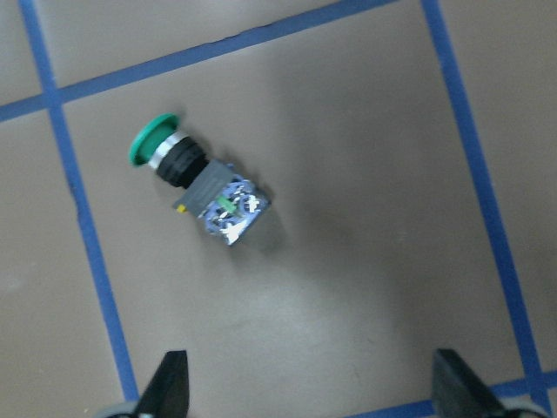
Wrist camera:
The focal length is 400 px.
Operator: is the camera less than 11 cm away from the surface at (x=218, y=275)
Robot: No.
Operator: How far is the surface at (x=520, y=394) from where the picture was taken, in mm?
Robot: 234 mm.
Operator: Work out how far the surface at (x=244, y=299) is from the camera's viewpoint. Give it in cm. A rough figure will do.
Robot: 25 cm.
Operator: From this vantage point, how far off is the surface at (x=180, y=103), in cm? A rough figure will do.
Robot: 25 cm.
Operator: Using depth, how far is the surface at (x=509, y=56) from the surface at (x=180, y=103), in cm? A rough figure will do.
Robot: 20 cm.
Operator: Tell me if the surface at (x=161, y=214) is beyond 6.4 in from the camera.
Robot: Yes.
